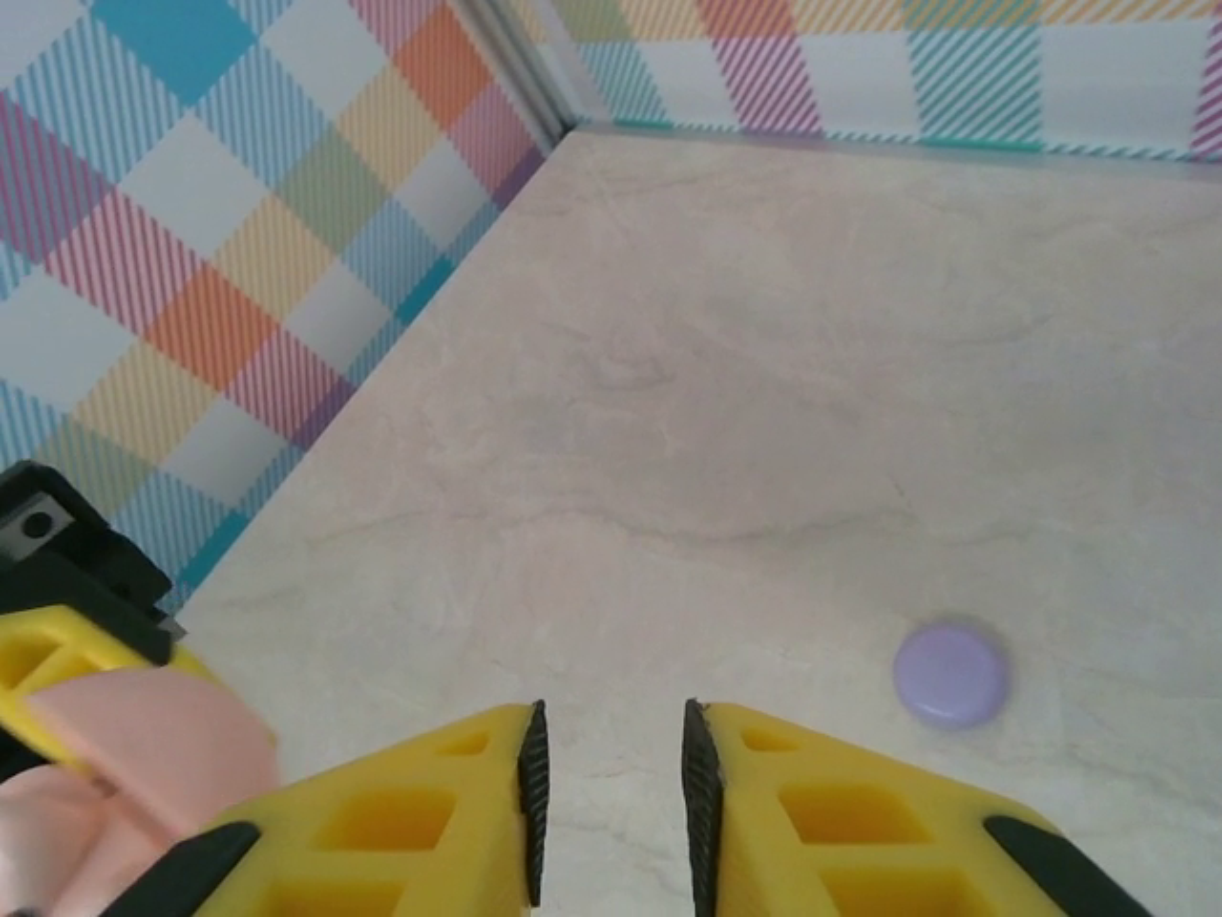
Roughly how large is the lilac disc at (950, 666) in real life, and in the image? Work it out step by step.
Physical size ≈ 4.9 cm
Edge pixels: (950, 623), (950, 728)
Size in pixels = 728 - 623 = 105 px
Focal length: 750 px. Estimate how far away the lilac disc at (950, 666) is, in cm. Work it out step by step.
Distance = focal length × physical size / size in pixels = 750 × 4.9 / 105 = 35.0 cm
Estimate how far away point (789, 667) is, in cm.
40.6
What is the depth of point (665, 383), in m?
0.555
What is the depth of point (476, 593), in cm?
53.4
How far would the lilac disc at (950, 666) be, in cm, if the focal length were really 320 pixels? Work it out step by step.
Distance = focal length × physical size / size in pixels = 320 × 4.9 / 105 = 14.9 cm
